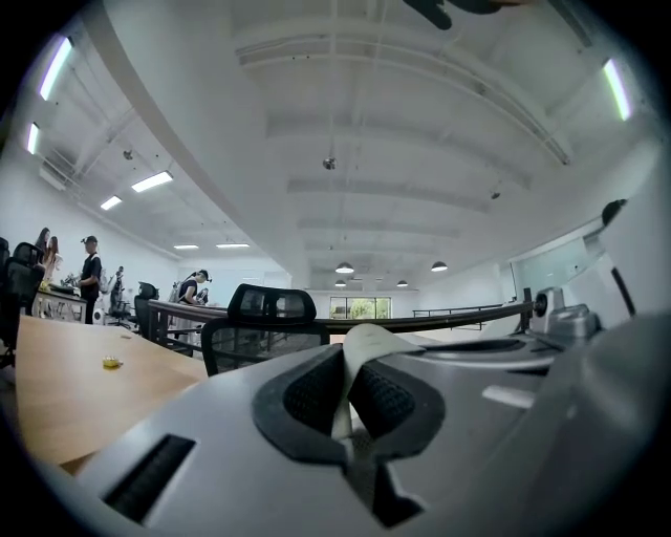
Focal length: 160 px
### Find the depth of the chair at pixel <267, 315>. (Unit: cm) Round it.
62

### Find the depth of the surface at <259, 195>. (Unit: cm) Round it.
231

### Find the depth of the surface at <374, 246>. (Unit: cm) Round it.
559

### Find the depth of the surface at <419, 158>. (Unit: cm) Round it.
244

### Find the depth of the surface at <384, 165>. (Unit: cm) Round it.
271

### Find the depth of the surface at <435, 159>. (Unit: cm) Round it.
238

